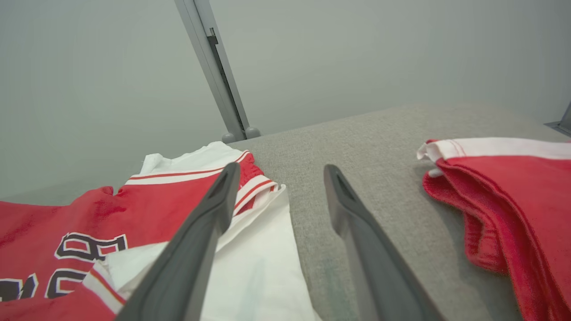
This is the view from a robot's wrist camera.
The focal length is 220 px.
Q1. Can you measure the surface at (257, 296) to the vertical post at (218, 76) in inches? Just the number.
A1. 20.9

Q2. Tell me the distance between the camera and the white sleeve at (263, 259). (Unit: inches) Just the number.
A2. 6.2

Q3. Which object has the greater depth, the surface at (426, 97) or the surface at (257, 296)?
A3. surface at (426, 97)

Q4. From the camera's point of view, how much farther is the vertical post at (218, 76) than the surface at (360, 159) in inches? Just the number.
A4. 12.6

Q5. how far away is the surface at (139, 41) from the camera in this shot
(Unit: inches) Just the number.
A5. 19.4

